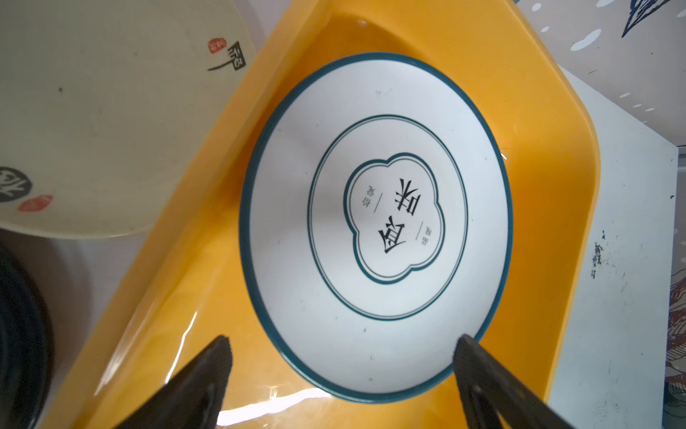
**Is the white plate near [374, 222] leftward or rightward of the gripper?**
The white plate near [374, 222]? right.

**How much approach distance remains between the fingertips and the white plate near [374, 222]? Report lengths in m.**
The white plate near [374, 222]: 0.065 meters.

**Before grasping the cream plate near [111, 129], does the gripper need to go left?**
Yes

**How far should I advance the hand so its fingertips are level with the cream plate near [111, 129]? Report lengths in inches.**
It's 2.8 inches.

